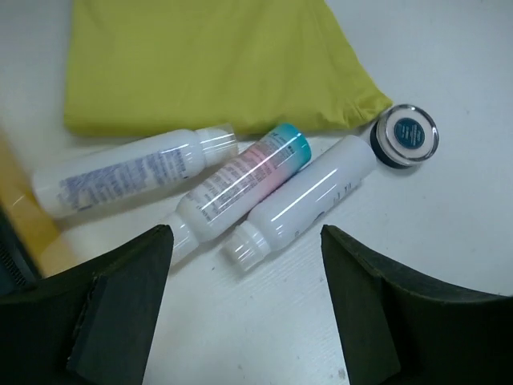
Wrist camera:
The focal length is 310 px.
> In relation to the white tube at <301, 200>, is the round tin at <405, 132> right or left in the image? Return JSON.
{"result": "right"}
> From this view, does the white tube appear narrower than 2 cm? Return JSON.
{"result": false}
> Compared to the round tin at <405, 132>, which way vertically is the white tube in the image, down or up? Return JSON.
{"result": "down"}
